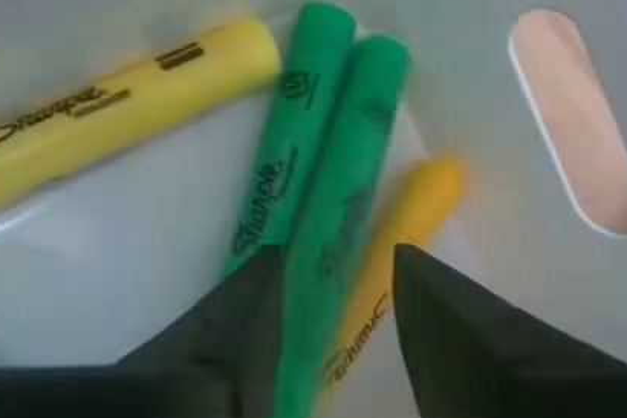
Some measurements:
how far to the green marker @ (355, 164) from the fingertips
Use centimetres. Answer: 4.3
